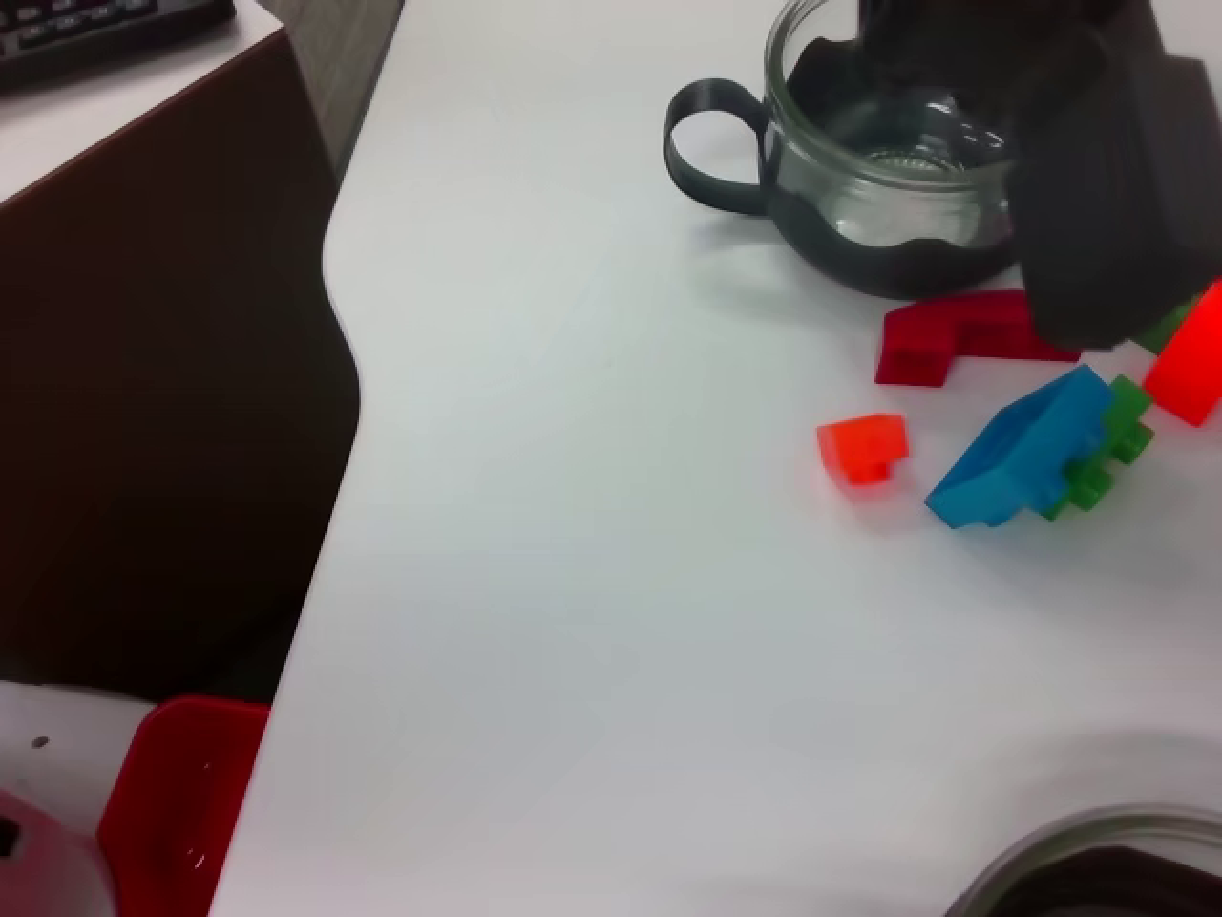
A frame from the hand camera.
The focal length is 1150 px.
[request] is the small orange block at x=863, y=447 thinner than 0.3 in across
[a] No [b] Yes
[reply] a
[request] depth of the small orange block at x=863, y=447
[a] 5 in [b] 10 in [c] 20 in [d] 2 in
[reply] b
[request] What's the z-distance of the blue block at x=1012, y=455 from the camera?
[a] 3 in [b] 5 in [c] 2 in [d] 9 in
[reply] d
